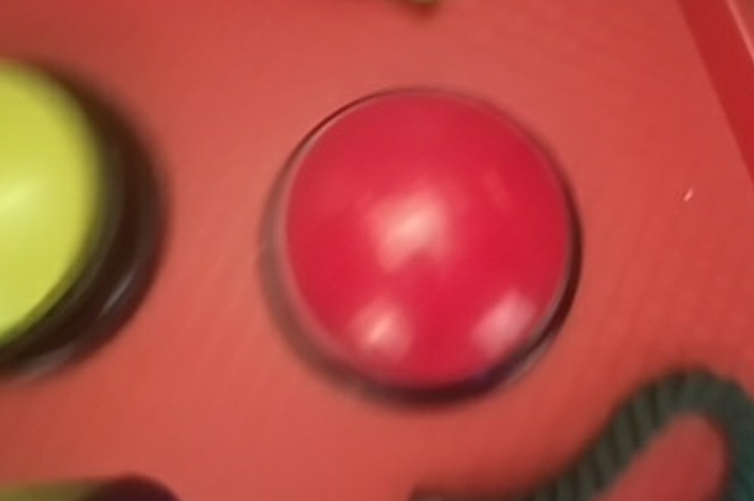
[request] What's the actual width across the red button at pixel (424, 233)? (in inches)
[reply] 2.9
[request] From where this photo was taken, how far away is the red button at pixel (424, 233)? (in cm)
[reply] 17.5
